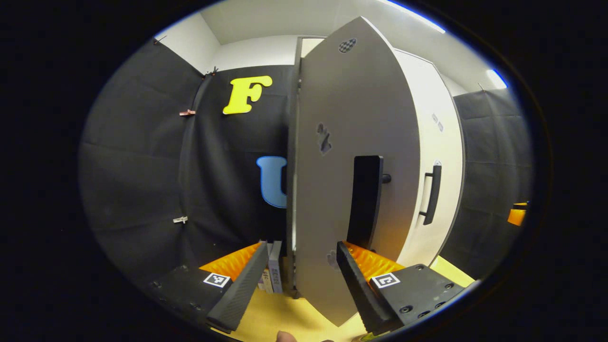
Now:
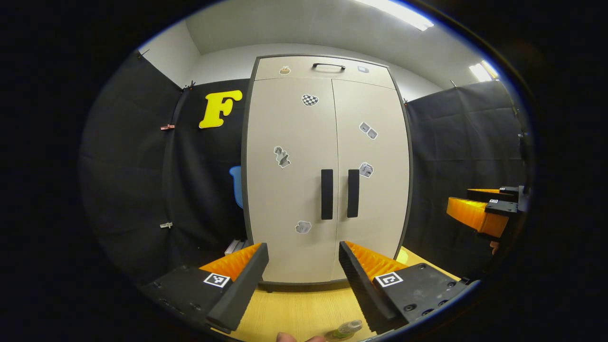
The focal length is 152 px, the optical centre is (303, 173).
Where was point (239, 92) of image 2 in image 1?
[269, 77]
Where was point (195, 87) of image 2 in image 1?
[218, 73]
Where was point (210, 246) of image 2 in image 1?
[230, 246]
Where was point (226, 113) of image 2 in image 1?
[254, 99]
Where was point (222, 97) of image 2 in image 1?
[249, 82]
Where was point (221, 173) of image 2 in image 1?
[246, 164]
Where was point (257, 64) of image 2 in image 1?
[301, 43]
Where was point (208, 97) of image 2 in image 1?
[233, 82]
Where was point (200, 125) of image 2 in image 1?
[224, 111]
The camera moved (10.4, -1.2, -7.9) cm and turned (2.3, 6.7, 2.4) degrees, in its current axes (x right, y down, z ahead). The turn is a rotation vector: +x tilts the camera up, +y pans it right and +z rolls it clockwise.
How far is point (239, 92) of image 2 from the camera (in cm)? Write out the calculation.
Match in image 1: (269, 77)
Lens distortion: too large to triangulate
Depth by eye ≈ 85.8 cm
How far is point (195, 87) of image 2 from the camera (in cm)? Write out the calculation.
Match in image 1: (218, 73)
Lens distortion: too large to triangulate
Depth by eye ≈ 76.6 cm
